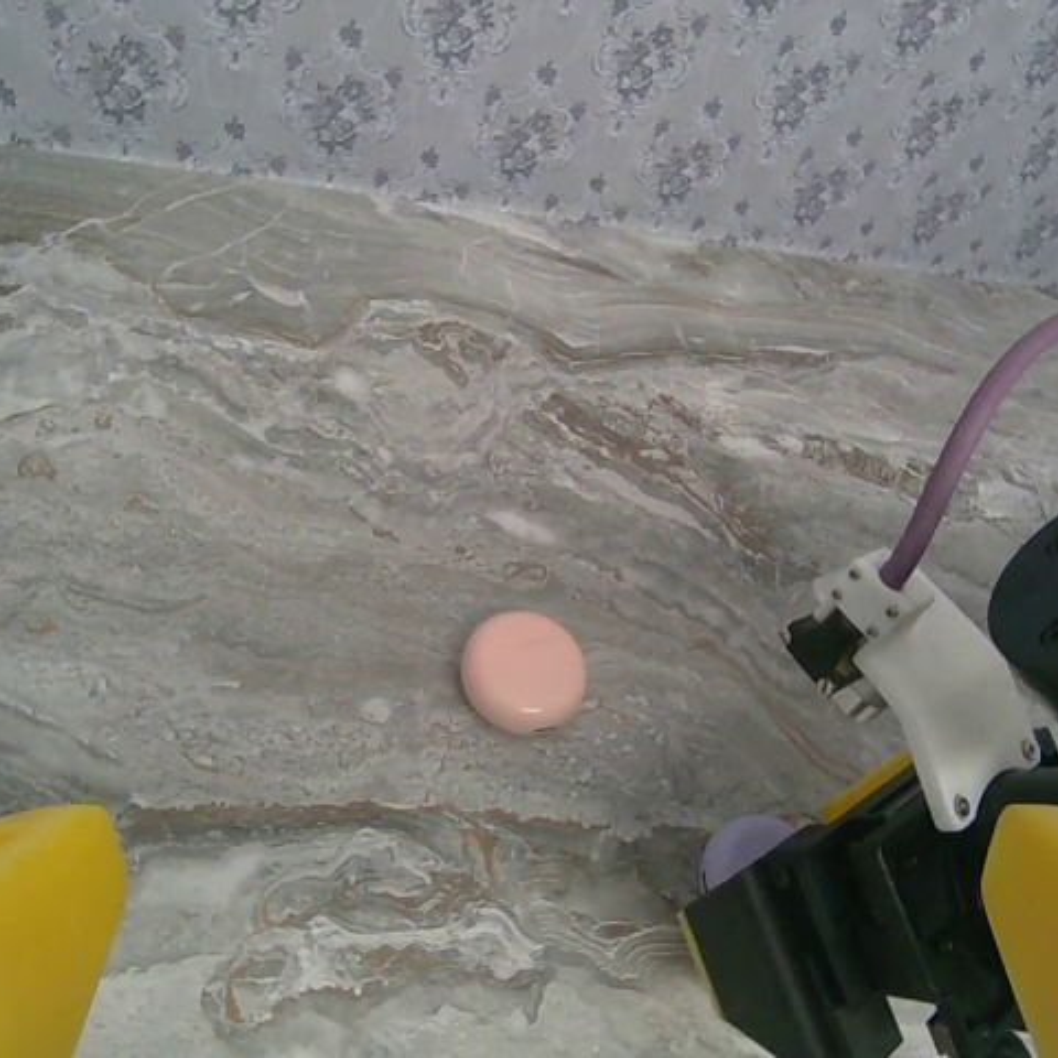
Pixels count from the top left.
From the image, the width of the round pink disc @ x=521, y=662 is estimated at 5 cm.
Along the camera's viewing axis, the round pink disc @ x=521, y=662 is 33 cm out.
